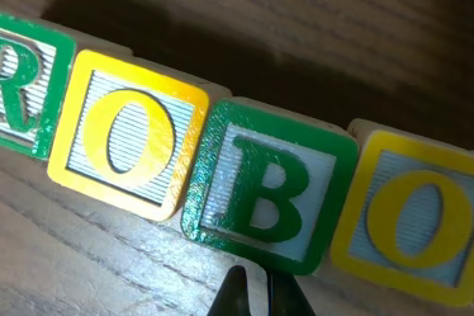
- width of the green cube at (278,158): 3.0 centimetres
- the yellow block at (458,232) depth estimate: 7.8 centimetres
